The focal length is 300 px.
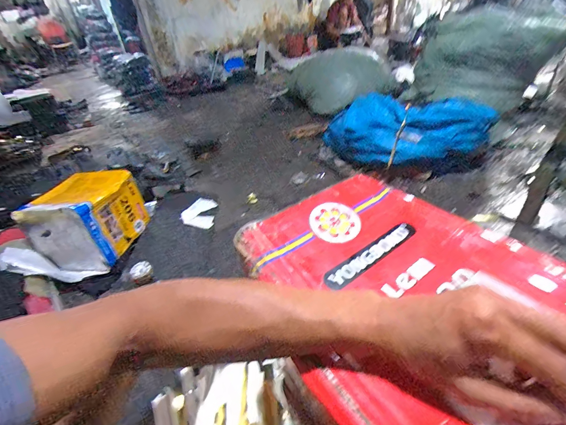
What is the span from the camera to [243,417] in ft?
1.884

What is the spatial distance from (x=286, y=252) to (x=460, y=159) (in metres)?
1.084

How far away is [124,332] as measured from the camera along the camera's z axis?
24.6 centimetres

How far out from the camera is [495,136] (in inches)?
55.28

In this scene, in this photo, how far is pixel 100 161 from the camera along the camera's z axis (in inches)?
57.90

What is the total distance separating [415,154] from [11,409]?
1.241 meters

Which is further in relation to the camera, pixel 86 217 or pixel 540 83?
pixel 540 83

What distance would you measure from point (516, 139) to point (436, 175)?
54.1cm

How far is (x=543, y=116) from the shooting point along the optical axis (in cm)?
157.9

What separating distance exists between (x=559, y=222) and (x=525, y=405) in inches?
43.17

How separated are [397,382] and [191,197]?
4.115 feet

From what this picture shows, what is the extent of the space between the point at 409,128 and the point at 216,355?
1.107 metres

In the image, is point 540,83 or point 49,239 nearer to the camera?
point 49,239

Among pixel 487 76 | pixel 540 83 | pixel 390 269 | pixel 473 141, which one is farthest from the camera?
pixel 540 83

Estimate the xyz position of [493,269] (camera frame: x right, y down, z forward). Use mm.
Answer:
(218, 59, 308)

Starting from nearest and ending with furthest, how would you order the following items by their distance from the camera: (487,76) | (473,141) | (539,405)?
(539,405) → (473,141) → (487,76)

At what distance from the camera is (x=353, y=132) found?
1300 millimetres

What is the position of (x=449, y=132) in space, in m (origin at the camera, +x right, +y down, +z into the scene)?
(0.624, -0.300, 1.117)

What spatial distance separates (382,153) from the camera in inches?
47.46

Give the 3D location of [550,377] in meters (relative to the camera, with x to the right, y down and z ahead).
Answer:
(0.155, 0.096, 0.173)

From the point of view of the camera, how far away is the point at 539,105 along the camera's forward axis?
1696 millimetres

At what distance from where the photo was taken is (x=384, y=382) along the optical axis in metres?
0.245

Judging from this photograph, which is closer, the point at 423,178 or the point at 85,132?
the point at 423,178
